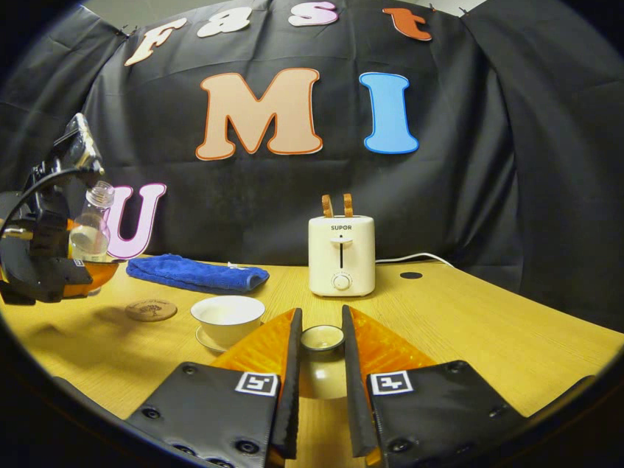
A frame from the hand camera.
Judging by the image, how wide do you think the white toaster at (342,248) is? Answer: about 132 mm
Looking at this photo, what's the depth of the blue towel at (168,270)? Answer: about 464 mm
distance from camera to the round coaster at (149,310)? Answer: about 285 mm
